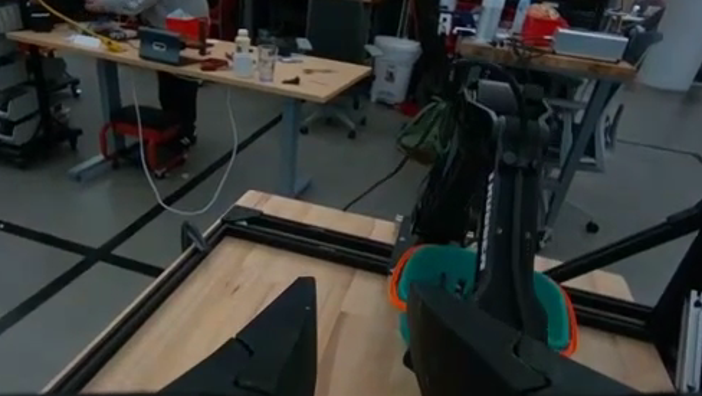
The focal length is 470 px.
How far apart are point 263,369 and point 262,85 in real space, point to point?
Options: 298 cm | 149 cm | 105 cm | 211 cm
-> 211 cm
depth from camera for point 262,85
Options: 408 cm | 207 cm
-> 207 cm
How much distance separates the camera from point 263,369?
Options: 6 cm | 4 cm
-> 6 cm
